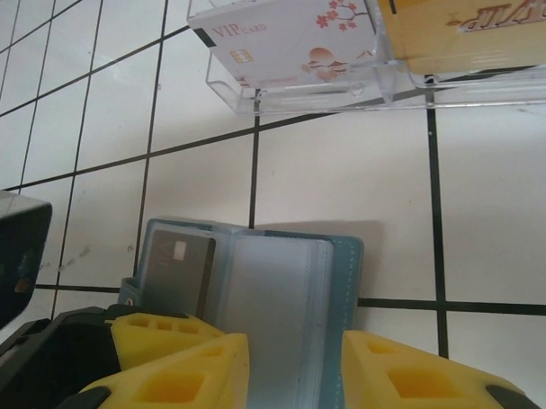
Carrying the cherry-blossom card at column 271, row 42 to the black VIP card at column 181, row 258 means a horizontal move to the left in the frame.
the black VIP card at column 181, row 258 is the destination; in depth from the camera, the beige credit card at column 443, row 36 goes farther
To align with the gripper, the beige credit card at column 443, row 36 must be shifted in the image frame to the left.
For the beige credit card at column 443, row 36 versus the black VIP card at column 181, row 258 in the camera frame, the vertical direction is up.
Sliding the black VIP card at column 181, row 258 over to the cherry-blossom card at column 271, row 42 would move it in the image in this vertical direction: up.
